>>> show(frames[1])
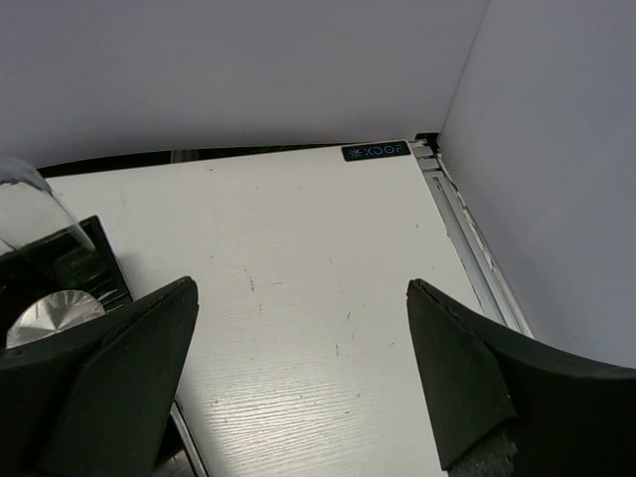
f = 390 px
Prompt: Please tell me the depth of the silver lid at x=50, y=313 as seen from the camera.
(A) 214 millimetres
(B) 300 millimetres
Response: B

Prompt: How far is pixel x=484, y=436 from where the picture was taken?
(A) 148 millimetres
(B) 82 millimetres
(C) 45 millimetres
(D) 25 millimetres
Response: B

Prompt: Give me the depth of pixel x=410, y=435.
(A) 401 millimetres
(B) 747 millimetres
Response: A

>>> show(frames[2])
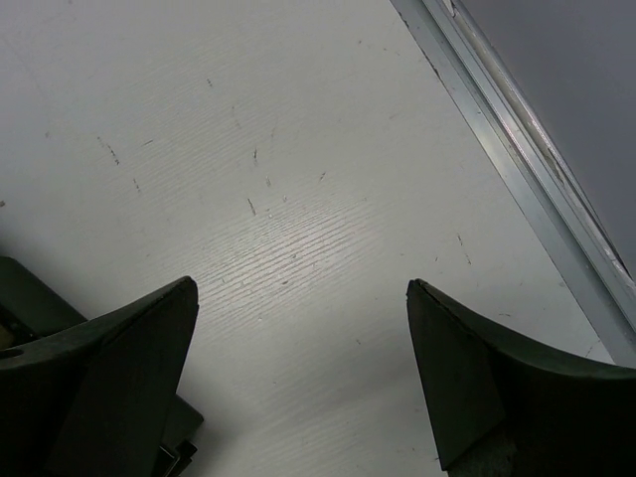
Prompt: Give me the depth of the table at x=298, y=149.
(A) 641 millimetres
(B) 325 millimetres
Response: B

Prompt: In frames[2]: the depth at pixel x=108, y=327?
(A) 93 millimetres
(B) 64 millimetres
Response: A

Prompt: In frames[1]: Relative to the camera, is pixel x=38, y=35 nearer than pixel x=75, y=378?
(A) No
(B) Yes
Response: A

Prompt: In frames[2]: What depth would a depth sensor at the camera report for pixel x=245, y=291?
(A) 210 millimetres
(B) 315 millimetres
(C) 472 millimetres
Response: B

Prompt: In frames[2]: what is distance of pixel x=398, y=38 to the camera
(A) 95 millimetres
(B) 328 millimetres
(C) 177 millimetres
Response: B

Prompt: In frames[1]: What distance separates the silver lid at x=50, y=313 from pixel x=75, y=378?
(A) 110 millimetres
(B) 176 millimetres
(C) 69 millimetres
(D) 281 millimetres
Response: D

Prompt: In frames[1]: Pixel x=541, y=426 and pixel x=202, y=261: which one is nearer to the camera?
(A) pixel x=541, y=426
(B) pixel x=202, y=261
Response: A

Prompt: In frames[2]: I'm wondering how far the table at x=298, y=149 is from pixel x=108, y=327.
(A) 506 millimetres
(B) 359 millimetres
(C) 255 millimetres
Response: C

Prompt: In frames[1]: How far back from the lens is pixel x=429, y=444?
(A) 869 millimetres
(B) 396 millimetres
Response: B

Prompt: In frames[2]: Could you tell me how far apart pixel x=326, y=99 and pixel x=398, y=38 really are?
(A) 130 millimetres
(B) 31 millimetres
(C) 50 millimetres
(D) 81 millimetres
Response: D

